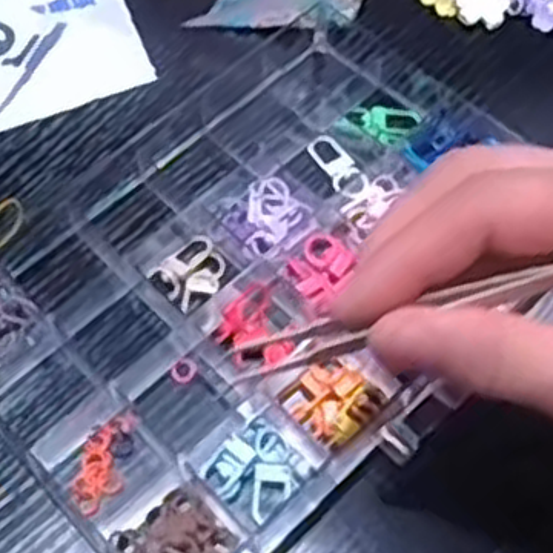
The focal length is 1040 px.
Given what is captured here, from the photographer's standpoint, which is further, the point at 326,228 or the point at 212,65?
the point at 212,65

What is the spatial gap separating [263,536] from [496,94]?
20.2cm

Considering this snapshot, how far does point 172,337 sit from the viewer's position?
37.1cm

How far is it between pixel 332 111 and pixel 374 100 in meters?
0.02

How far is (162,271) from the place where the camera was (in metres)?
0.38

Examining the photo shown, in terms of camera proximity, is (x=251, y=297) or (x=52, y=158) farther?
(x=52, y=158)

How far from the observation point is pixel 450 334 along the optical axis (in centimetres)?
27.4

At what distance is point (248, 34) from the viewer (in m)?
0.44

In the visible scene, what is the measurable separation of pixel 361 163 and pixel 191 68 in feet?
0.28

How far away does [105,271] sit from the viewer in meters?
0.38

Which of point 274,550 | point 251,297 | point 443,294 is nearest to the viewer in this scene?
point 443,294

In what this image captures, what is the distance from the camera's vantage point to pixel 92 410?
14.08 inches

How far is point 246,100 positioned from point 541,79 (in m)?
0.12

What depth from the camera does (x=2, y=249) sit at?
0.39 m

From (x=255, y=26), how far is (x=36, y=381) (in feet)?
0.59

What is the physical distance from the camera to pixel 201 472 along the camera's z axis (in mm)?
346

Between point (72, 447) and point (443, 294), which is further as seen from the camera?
point (72, 447)

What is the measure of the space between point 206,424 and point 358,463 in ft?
0.17

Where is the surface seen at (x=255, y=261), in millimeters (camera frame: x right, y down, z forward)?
(-8, -6, 380)

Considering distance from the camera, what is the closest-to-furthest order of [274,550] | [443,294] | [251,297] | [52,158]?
[443,294] → [274,550] → [251,297] → [52,158]

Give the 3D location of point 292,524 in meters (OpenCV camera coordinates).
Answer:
(0.005, 0.077, 0.340)

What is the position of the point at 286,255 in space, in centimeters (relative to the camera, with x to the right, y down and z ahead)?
(0.3, -0.8, 37.8)

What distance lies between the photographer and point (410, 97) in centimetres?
42.1
